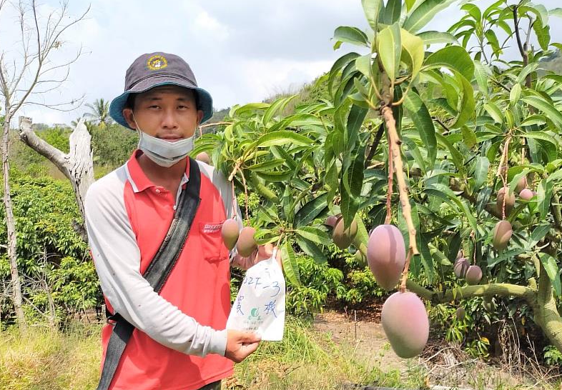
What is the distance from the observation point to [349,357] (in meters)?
3.91

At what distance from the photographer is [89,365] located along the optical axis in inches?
136

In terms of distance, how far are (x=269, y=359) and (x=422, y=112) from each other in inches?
135

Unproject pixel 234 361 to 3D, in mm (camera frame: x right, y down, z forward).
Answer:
(-118, 425, 1232)

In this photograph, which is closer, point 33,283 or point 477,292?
point 477,292

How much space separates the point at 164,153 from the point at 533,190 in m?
1.17

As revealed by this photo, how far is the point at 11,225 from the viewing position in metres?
3.96

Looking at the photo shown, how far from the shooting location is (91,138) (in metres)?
3.55

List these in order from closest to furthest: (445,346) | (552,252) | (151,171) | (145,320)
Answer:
(145,320)
(151,171)
(552,252)
(445,346)

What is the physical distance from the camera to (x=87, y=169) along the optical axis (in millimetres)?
3390

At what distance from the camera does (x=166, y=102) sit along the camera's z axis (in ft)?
4.23

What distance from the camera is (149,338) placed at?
4.17 feet

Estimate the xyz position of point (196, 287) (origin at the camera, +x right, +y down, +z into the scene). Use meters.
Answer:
(-0.23, 0.26, 1.33)

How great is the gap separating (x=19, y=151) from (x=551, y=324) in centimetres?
1694

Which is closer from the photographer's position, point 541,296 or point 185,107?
point 185,107

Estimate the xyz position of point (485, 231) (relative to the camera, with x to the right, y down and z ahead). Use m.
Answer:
(0.67, 0.12, 1.58)

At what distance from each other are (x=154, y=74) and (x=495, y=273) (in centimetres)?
175

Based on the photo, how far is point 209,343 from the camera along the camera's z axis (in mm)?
1192

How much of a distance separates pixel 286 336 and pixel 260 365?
589 mm

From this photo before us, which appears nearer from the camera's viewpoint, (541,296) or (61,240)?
(541,296)

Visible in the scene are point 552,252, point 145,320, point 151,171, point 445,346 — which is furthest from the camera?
point 445,346

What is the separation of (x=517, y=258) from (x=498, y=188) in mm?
449

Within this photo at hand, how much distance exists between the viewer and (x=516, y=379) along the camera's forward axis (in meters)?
3.61
